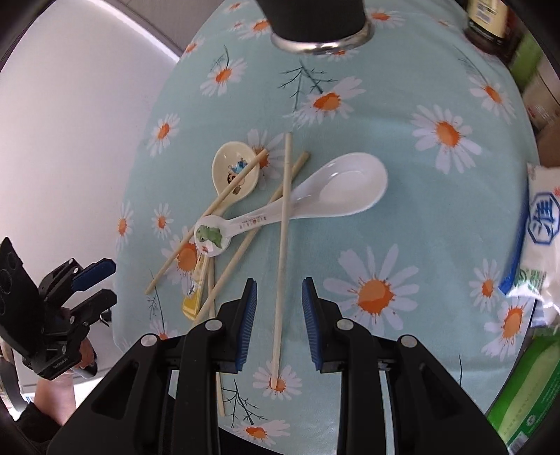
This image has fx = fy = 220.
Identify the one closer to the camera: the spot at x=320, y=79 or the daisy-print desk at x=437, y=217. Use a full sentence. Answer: The nearer to the camera, of the spot at x=320, y=79 and the daisy-print desk at x=437, y=217, is the daisy-print desk at x=437, y=217.
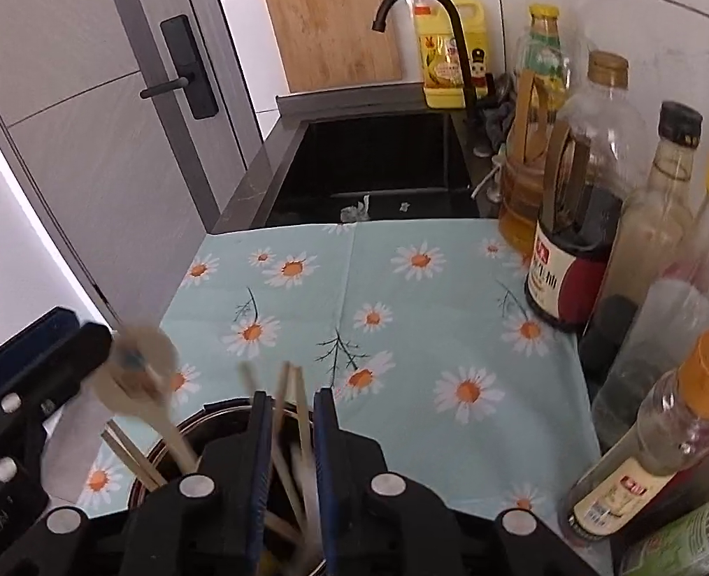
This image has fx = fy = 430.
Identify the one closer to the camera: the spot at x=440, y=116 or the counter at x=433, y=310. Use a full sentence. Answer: The nearer to the camera, of the spot at x=440, y=116 and the counter at x=433, y=310, is the counter at x=433, y=310.
